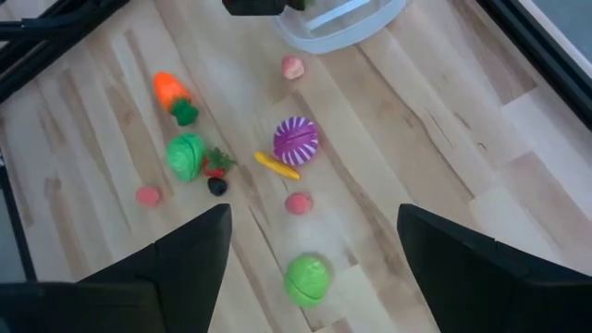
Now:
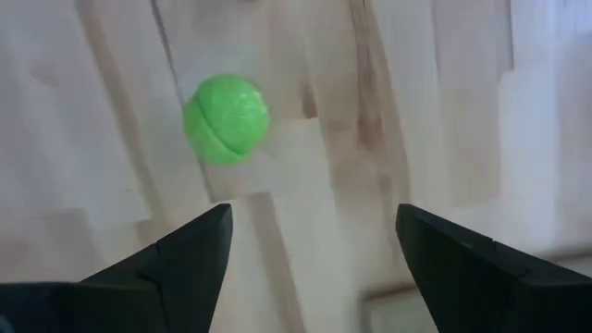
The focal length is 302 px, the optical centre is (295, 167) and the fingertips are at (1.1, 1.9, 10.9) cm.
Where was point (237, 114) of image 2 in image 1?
[308, 277]
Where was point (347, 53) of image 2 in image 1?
[363, 223]
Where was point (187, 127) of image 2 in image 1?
[286, 289]
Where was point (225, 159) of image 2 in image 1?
[309, 304]
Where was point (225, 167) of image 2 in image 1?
[311, 309]
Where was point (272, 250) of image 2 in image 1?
out of view
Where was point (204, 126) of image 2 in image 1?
[294, 288]
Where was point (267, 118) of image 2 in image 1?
[326, 274]
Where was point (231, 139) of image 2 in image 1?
[309, 291]
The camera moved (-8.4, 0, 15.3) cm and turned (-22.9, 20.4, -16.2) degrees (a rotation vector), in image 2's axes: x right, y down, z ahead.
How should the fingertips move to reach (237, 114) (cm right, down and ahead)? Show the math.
Match in image 1: (308, 277)
Lens distortion: small
Corrected for the turn = (308, 277) rotated by (22.9, -20.4, 16.2) degrees = (185, 138)
Disparity in x = 185 − 237 = -52 px
Pixels from centre = 185 − 295 = -110 px
Depth = (focal length × move right − pixels from centre × move ahead) ÷ disparity = (302 × (-8.4) − (-110) × 15.3) ÷ (-52) = (-2536.8 − (-1683)) ÷ (-52) = -853.8 ÷ (-52) = 16.4 cm
Right of the camera = (x − centre x) × depth ÷ focal length = (237 − 295) × 16.4 ÷ 302 = -3.1 cm
Down from the camera = (y − centre y) × depth ÷ focal length = (114 − 167) × 16.4 ÷ 302 = -2.9 cm
From the fingertips = (right, down, depth) − fingertips = (-3.1, -2.9, 16.4) − (1.1, 1.9, 10.9) = (-4.2, -4.8, 5.5) cm
Would the fingertips close on that exact spot? no
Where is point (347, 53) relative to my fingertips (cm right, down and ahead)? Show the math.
Match in image 1: (363, 223)
Lens distortion: small
Corrected for the turn = (363, 223) rotated by (22.9, -20.4, 16.2) degrees = (253, 102)
Disparity in x = 253 − 347 = -94 px
Pixels from centre = 253 − 295 = -42 px
Depth = (focal length × move right − pixels from centre × move ahead) ÷ disparity = (302 × (-8.4) − (-42) × 15.3) ÷ (-94) = (-2536.8 − (-642.6)) ÷ (-94) = -1894.2 ÷ (-94) = 20.2 cm
Right of the camera = (x − centre x) × depth ÷ focal length = (347 − 295) × 20.2 ÷ 302 = 3.5 cm
Down from the camera = (y − centre y) × depth ÷ focal length = (53 − 167) × 20.2 ÷ 302 = -7.6 cm
From the fingertips = (right, down, depth) − fingertips = (3.5, -7.6, 20.2) − (1.1, 1.9, 10.9) = (2.4, -9.5, 9.3) cm
Would the fingertips close on that exact spot? no
